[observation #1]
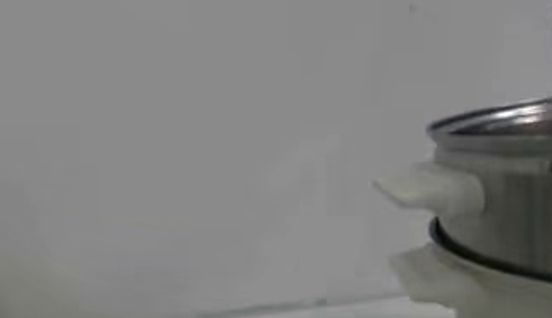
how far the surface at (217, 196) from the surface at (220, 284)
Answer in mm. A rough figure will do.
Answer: 109
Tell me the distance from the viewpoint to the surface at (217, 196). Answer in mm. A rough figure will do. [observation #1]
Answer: 673
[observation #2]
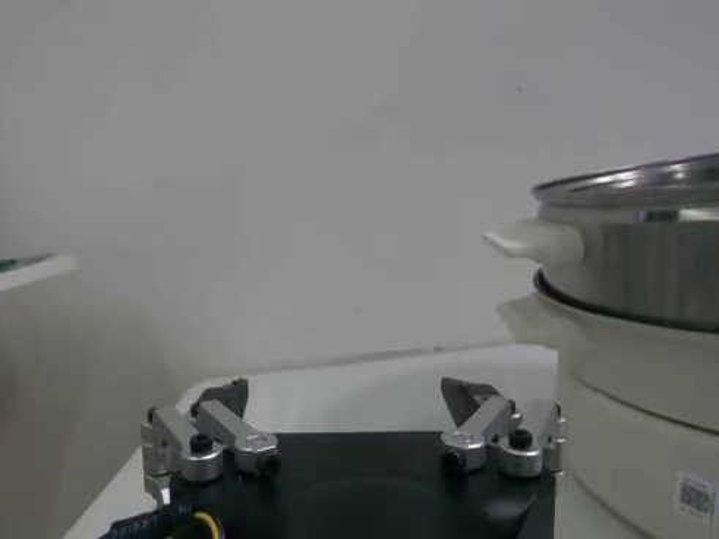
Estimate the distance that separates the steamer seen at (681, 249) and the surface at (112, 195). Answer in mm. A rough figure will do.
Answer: 665
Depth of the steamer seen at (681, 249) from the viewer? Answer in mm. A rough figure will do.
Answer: 253
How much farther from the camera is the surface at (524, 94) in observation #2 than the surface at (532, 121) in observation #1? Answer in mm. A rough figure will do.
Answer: 148
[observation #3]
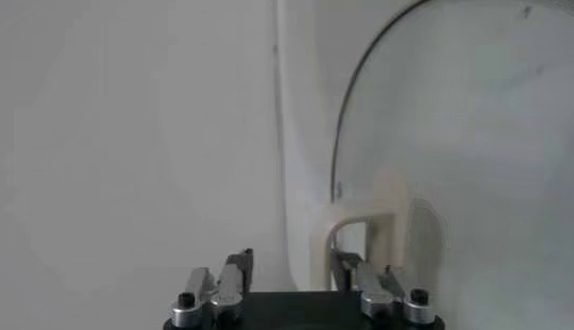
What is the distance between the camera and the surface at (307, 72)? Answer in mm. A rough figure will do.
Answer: 399
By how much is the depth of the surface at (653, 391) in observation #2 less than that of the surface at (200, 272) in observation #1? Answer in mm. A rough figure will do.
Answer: 398
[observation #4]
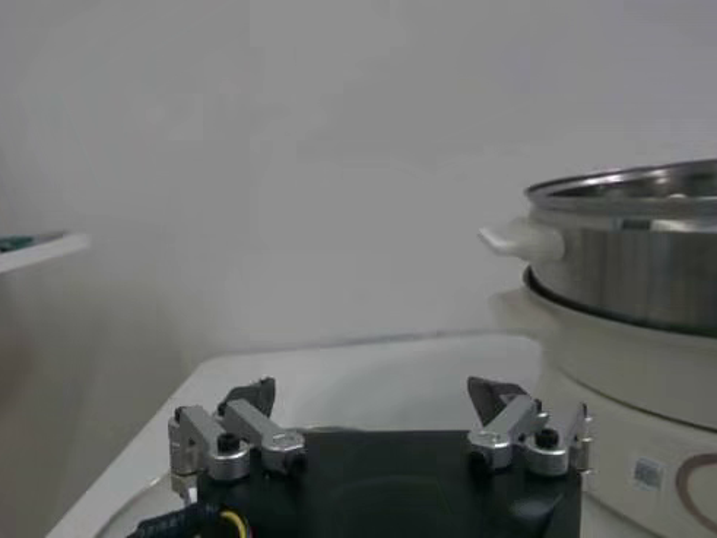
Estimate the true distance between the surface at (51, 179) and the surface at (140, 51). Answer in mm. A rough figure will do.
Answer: 233
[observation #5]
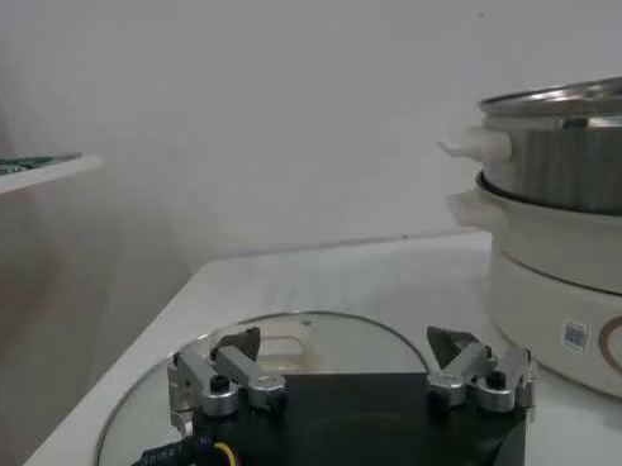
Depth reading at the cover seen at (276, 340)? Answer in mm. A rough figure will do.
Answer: 370
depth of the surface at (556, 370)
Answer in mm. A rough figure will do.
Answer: 324
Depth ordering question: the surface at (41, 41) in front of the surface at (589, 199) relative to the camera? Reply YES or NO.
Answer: NO
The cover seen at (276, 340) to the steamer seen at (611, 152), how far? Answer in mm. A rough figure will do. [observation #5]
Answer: 286
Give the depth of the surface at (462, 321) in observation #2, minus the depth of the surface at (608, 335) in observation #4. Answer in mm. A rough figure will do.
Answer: 371
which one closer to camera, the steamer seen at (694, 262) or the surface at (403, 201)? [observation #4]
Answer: steamer seen at (694, 262)
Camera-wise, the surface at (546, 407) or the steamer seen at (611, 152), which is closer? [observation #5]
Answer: steamer seen at (611, 152)
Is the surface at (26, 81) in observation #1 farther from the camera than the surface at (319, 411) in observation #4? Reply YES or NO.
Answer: YES
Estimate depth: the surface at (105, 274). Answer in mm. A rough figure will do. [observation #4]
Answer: 725
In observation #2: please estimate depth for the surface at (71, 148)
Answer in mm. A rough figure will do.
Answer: 653
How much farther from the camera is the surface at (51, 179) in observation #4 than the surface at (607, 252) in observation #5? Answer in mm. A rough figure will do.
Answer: 430
